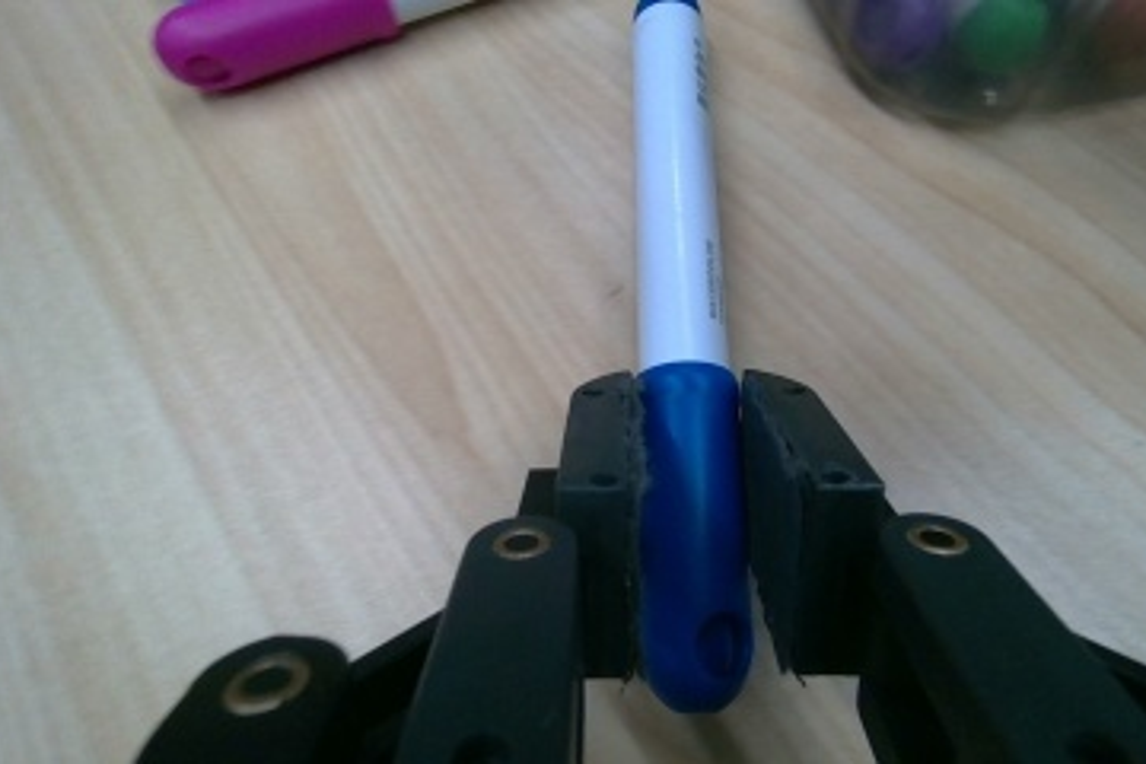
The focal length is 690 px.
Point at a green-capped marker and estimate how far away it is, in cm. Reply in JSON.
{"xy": [988, 39], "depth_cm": 12.3}
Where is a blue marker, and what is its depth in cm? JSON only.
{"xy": [692, 517], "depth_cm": 8.5}
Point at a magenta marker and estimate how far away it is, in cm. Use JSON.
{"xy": [227, 39], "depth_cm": 13.7}
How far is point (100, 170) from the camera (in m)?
0.140
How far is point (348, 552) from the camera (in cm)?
10.9
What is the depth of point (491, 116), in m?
0.145
